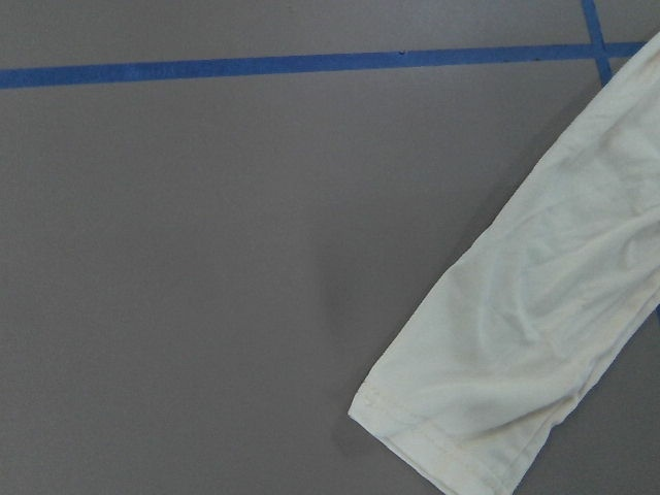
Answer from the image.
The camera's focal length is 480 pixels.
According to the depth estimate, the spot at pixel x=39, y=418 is 0.214 metres from the camera.
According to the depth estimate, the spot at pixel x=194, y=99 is 0.248 metres from the camera.
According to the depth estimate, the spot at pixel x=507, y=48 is 0.292 metres from the camera.
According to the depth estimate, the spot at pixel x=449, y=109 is 0.278 metres from the camera.
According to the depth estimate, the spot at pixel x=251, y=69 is 0.257 metres from the camera.
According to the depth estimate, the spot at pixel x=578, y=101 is 0.297 metres from the camera.
